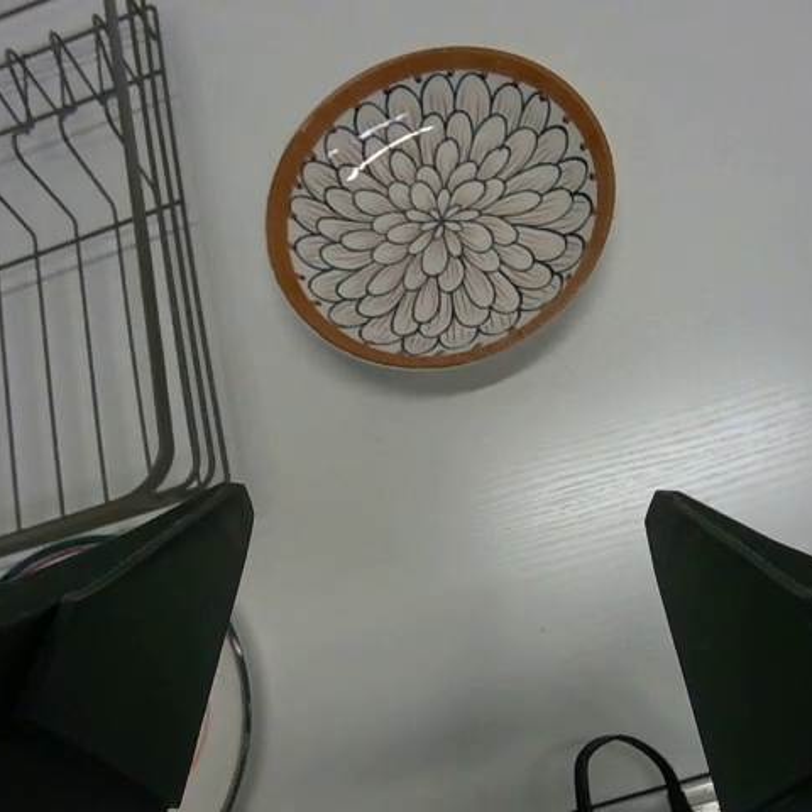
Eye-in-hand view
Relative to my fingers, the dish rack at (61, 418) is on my left.
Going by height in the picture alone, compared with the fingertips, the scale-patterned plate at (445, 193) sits higher.
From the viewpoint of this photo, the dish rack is 422 millimeters away.
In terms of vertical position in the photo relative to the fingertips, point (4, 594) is further down.
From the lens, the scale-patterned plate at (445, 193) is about 409 millimeters away.
